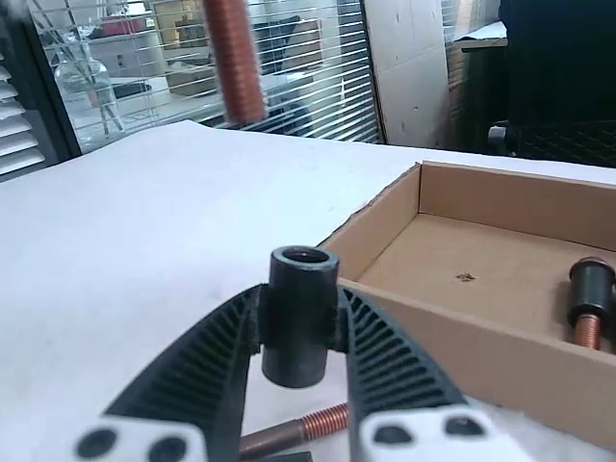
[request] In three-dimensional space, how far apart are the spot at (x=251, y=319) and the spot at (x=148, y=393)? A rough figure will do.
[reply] 3 centimeters.
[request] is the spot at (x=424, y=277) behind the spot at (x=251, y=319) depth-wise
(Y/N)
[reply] Y.
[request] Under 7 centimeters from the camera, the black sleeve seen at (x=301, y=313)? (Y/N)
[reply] N.
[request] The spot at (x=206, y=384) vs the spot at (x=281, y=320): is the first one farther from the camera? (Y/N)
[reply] N.
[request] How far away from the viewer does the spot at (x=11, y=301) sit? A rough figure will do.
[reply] 31 centimeters.
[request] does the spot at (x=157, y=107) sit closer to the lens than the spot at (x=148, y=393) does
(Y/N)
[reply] N.
